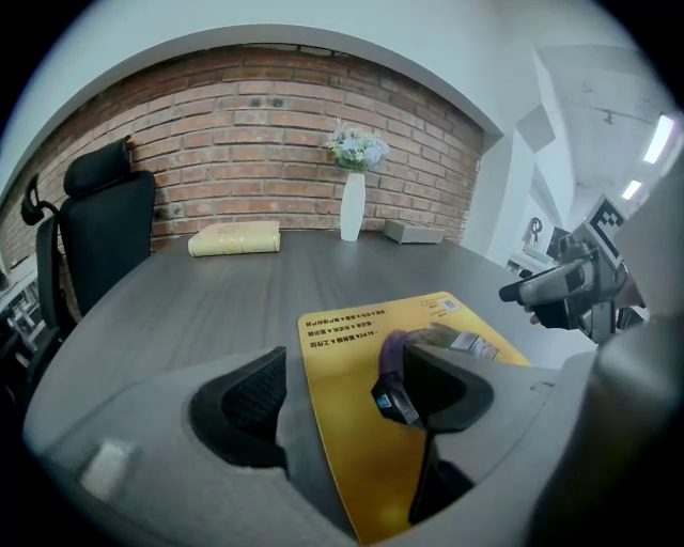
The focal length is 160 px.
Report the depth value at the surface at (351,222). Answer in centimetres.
49.9 cm or so.
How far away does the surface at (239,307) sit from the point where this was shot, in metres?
Around 0.206 m.
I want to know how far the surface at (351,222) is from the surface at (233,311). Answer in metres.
approx 0.406 m
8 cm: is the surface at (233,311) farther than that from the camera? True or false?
True
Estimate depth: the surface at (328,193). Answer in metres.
The camera is 0.559 m from the surface at (328,193).
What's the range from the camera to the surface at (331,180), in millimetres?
Around 540 mm.
